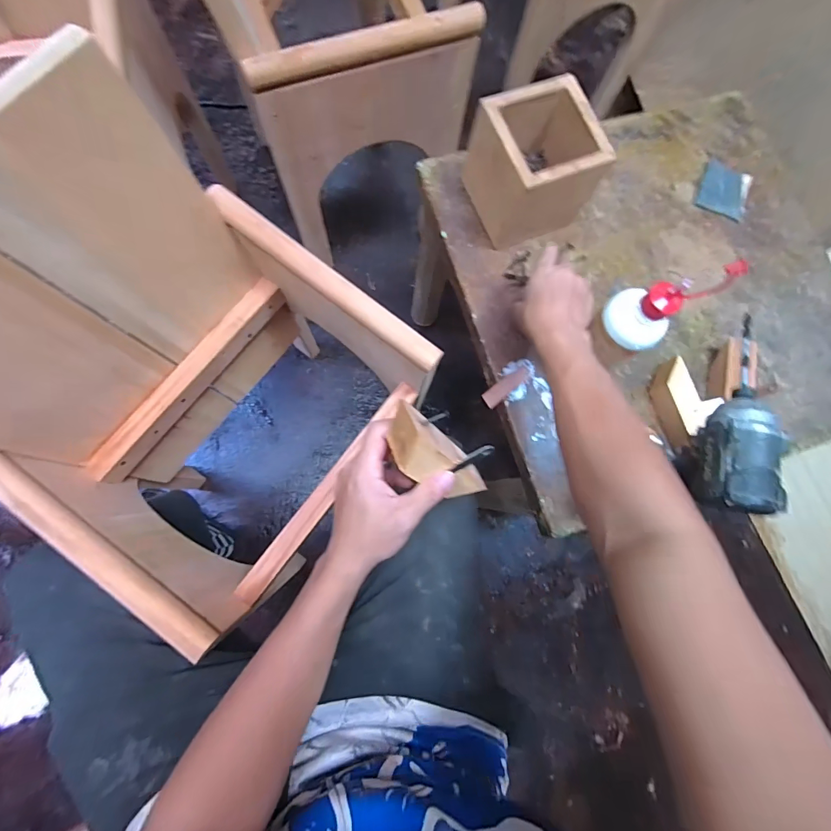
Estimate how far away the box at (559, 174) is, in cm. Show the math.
Edge pixels: (464, 188), (600, 124)
Actual size ≈ 21.0 cm
Size in the image = √((600 - 464)² + (188 - 124)²) = 150 px
Focal length ≈ 410 px
Distance from the camera = focal length · actual size / size in the image = 410 · 21.0 / 150 = 57.4 cm
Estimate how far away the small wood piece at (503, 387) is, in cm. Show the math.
Edge pixels: (485, 404), (528, 366)
Actual size ≈ 8.1 cm
Size in the image = √((528 - 485)² + (404 - 366)²) = 57 px
Distance from the camera = focal length · actual size / size in the image = 410 · 8.1 / 57 = 58.3 cm
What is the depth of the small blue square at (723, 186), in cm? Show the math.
Edge pixels: (698, 181), (747, 199)
Actual size ≈ 8.5 cm
Size in the image = √((747 - 698)² + (199 - 181)²) = 52 px
Distance from the camera = focal length · actual size / size in the image = 410 · 8.5 / 52 = 67.0 cm
